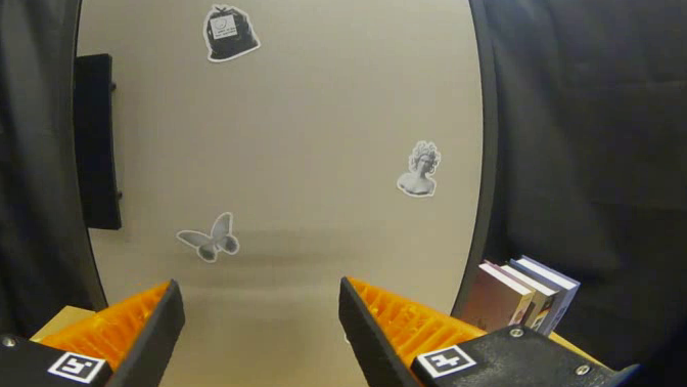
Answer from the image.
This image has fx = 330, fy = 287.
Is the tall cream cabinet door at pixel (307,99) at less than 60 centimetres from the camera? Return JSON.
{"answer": true}
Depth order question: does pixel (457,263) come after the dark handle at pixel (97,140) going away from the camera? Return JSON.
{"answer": true}
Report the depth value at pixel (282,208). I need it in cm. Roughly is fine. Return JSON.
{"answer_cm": 27}
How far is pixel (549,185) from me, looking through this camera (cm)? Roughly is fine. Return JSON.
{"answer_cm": 85}
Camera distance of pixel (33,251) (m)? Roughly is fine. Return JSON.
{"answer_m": 0.75}
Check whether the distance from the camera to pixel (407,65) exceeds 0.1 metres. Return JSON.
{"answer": true}
